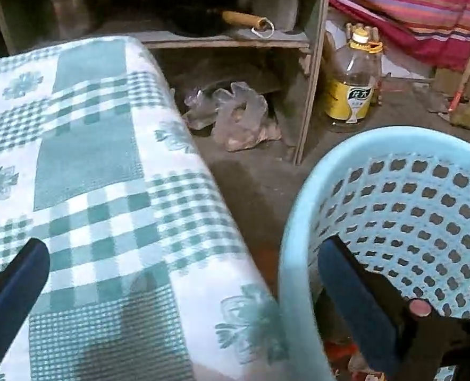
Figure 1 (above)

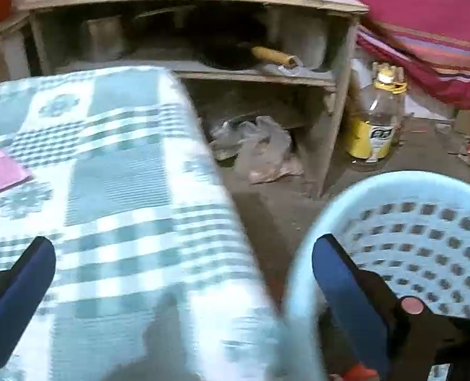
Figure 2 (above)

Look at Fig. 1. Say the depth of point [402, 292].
It's roughly 13.2 inches from the lens.
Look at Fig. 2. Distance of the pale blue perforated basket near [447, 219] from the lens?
The pale blue perforated basket near [447, 219] sits about 10.1 inches away.
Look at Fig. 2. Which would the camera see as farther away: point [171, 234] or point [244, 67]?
Point [244, 67], by depth.
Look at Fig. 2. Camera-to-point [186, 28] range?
About 34.0 inches from the camera.
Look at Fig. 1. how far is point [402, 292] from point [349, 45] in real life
About 31.1 inches.
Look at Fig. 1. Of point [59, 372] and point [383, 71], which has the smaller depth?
Pretty sure it's point [59, 372].
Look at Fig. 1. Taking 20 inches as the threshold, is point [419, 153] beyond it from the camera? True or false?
False
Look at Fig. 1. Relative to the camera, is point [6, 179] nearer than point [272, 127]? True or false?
True
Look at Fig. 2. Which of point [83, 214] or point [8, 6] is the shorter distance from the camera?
That's point [83, 214].
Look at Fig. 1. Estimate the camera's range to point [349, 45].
I'd say 34.7 inches.
